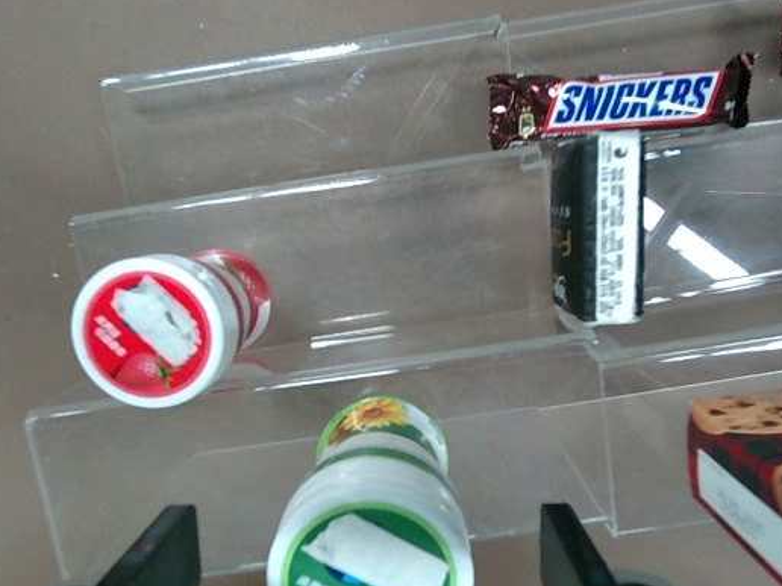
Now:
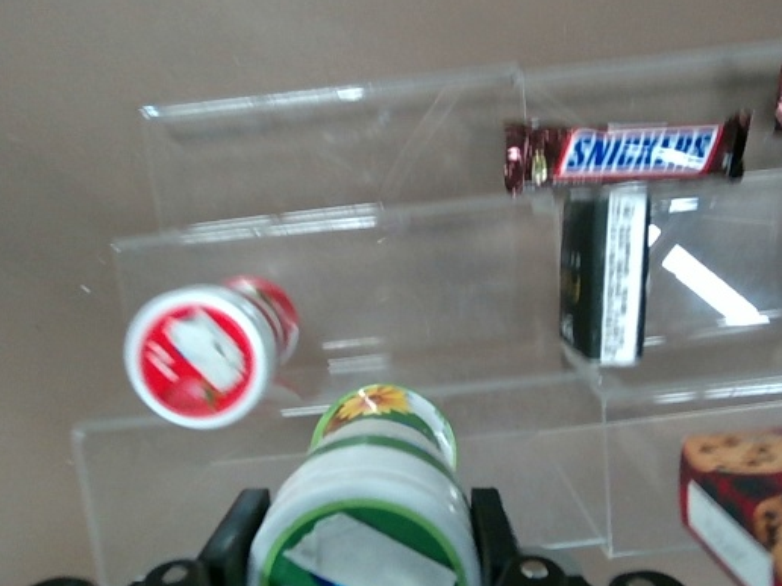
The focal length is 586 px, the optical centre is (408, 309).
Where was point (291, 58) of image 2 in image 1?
[258, 17]
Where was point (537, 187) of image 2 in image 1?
[524, 142]
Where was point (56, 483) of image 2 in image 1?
[35, 480]
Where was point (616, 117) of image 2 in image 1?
[608, 68]
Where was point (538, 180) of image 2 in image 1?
[526, 136]
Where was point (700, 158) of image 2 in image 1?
[700, 103]
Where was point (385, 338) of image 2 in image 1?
[365, 310]
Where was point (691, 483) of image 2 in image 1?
[701, 450]
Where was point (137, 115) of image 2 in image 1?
[99, 90]
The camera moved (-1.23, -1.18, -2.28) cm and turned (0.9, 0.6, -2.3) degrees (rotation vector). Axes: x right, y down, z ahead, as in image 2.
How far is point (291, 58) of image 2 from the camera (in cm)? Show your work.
Same point in image 1: (258, 17)
Lens distortion: small
With the camera's turn undone = (258, 17) rotated by (-0.9, -0.6, 2.3) degrees = (264, 22)
Parallax in y = 22 - 58 = -36 px
Pixels from centre = 22 - 309 = -287 px
Depth = (focal length · move down - pixels from centre · move ahead) / parallax = (586 · (-1.18) - (-287) · (-2.28)) / (-36) = (-691.48 - 654.36) / (-36) = -1345.84 / (-36) = 37.4 cm
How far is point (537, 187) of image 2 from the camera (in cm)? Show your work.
Same point in image 1: (524, 142)
Lens distortion: small
With the camera's turn undone = (524, 142) rotated by (-0.9, -0.6, 2.3) degrees = (524, 157)
Parallax in y = 157 - 187 = -30 px
Pixels from centre = 157 - 309 = -152 px
Depth = (focal length · move down - pixels from centre · move ahead) / parallax = (586 · (-1.18) - (-152) · (-2.28)) / (-30) = (-691.48 - 346.56) / (-30) = -1038.04 / (-30) = 34.6 cm
